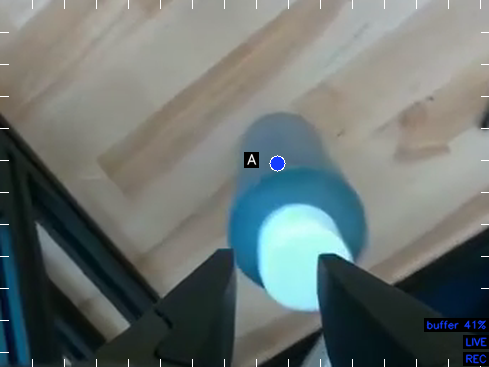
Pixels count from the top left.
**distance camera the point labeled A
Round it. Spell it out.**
seven inches

